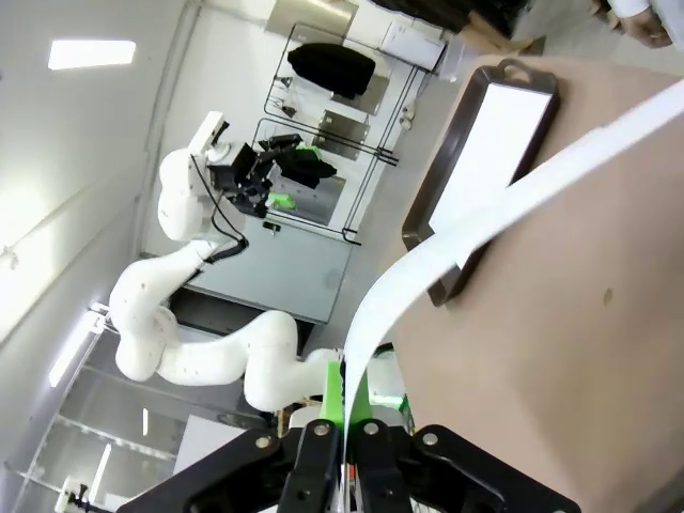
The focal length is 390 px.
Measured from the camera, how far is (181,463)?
1.016 m

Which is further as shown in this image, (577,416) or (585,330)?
(585,330)

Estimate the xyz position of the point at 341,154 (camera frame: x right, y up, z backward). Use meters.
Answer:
(-0.037, 1.283, -4.243)

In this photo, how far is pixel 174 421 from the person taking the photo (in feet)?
10.249

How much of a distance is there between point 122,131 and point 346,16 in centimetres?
252.8

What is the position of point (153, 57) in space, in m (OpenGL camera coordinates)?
(-1.830, 2.016, -2.986)

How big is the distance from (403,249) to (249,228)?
4.111 m

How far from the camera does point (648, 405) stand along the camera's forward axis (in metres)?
0.231

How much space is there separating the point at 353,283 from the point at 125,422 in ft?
9.371

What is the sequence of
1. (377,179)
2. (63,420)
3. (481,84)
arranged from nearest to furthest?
(481,84) → (63,420) → (377,179)

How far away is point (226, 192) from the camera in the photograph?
61.3cm

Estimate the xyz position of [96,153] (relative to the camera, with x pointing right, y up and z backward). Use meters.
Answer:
(-2.048, 0.947, -2.631)

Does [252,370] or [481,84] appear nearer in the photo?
[481,84]

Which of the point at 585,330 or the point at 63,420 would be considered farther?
the point at 63,420

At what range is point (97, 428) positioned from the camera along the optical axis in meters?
2.648

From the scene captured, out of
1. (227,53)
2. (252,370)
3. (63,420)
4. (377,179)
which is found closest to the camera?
(252,370)

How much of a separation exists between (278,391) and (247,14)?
4.029 m

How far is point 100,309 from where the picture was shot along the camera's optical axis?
11.643 ft

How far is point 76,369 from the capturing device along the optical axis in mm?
2958

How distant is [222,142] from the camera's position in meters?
0.565

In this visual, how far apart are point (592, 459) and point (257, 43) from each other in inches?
170.19

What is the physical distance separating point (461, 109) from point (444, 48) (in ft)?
10.975

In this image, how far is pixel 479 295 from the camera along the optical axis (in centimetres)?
52.9
